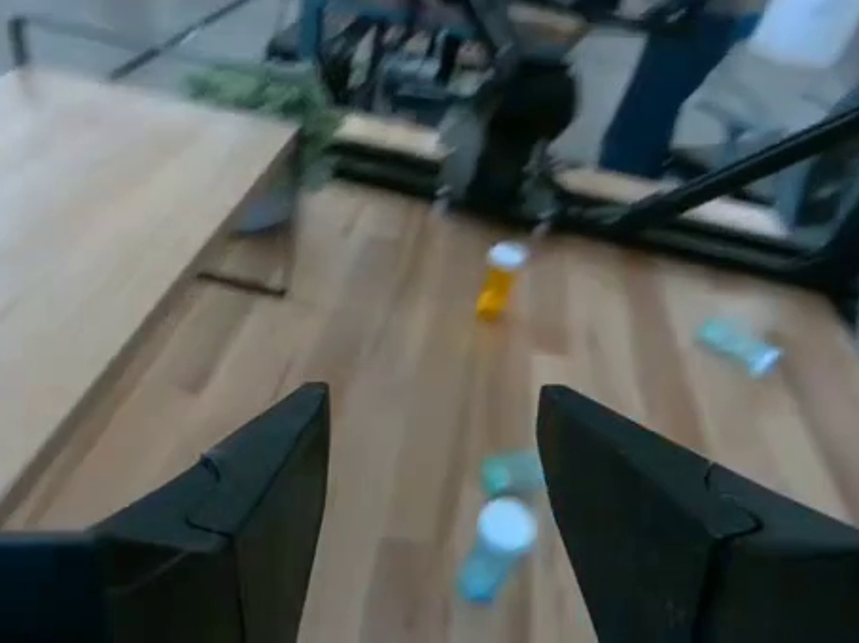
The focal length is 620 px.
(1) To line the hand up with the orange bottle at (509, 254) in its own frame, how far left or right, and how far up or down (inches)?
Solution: Go 3.3 in to the right and 2.9 in down.
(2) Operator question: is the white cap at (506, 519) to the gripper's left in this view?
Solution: no
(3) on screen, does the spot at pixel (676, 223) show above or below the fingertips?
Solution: In the 2D image, the spot at pixel (676, 223) is above the fingertips.
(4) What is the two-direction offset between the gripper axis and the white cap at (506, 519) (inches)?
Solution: To center the white cap at (506, 519) on the tool axis, the gripper moves 1.8 in to the right and 5.7 in down.
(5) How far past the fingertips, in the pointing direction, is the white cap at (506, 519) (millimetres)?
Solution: 149 mm forward.
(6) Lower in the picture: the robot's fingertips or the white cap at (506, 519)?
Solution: The white cap at (506, 519) is lower in the picture.
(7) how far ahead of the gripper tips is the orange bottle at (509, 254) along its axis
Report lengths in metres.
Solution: Roughly 0.383 m.
